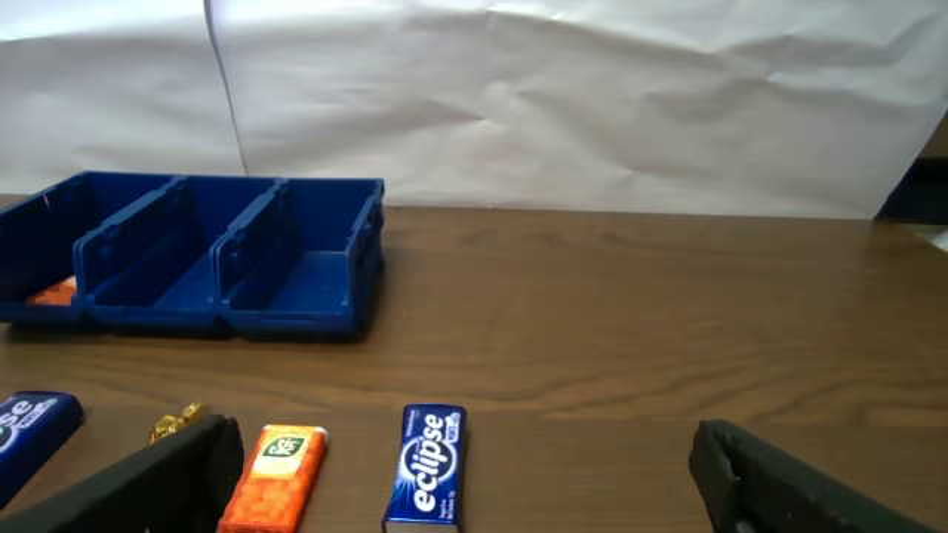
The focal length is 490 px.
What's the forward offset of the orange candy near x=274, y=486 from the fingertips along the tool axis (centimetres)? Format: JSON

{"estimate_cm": 9.3}

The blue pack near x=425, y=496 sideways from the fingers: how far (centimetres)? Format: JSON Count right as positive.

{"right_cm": -2.4}

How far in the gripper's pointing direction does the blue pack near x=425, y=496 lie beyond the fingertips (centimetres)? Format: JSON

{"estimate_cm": 8.4}

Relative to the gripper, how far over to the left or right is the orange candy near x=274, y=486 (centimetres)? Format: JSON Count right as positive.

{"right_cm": -10.5}

